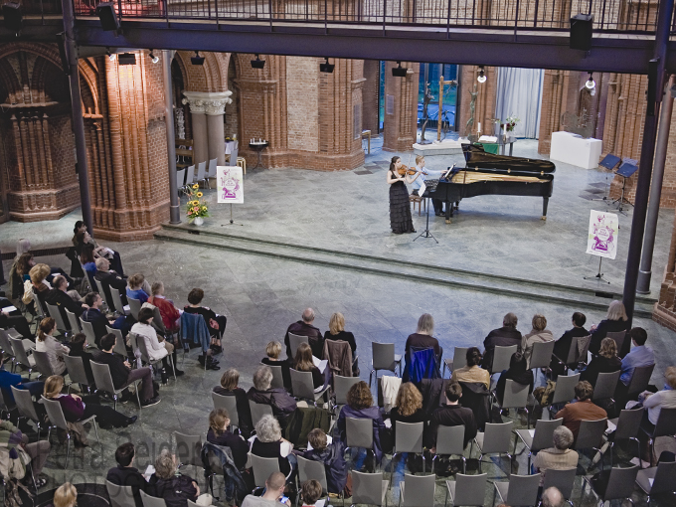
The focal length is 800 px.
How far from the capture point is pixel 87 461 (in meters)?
8.77

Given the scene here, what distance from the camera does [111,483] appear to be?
7.01m

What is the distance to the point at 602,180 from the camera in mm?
19942

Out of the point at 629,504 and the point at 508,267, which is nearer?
the point at 629,504

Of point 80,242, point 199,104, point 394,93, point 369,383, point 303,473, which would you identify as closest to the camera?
point 303,473

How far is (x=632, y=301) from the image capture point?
1046cm

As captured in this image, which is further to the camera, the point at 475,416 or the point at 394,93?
the point at 394,93

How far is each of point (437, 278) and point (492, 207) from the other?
14.8 feet

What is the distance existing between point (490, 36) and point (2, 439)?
7573mm

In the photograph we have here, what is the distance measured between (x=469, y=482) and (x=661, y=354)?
542cm

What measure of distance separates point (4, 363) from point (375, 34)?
6.80 meters

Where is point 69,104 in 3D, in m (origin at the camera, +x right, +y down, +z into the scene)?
(-5.62, -3.11, 16.93)

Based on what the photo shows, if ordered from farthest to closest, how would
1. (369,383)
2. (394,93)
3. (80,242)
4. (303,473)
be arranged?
(394,93), (80,242), (369,383), (303,473)

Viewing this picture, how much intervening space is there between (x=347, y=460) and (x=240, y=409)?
1.28 metres

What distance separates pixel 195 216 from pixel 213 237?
0.74m

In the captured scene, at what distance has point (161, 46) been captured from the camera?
513 inches

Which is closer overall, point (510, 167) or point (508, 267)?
point (508, 267)

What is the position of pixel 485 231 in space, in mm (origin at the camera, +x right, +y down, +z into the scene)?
(2971, -450, 16135)

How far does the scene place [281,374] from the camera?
9.19m

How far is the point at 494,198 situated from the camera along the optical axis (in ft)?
60.2

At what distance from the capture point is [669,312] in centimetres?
1216

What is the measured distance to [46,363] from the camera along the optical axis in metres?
9.50

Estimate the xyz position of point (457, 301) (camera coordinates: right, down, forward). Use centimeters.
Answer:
(194, 78, 1301)
